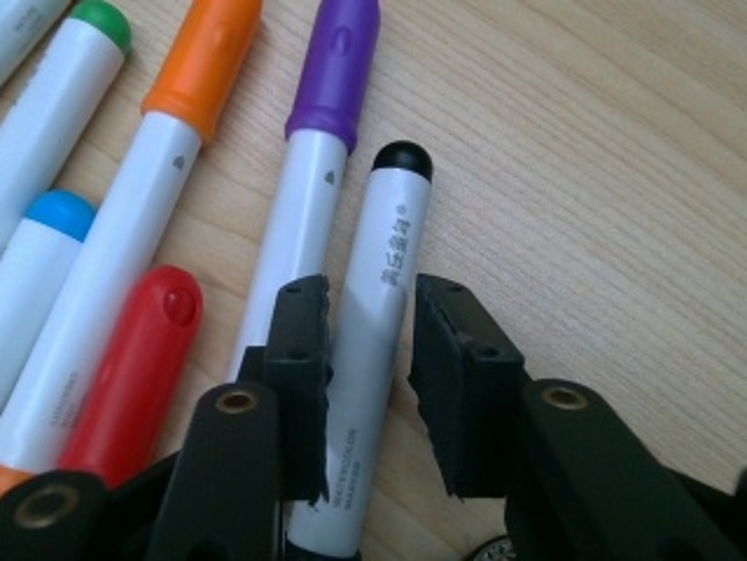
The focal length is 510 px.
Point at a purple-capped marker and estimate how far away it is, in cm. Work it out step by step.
Pixel: (327, 94)
Edge pixels: (278, 184), (337, 198)
Size in the image = √((337 − 278)² + (198 − 184)²) = 61 px
Real size ≈ 1.4 cm
Distance = focal length × real size ÷ size in the image = 510 × 1.4 ÷ 61 = 11.7 cm
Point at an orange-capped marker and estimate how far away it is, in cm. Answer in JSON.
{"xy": [204, 59], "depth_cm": 11.7}
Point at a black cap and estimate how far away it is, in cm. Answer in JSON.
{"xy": [405, 157], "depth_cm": 10.9}
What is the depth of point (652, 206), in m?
0.129
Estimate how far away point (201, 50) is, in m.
0.117
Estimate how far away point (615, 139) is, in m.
0.132
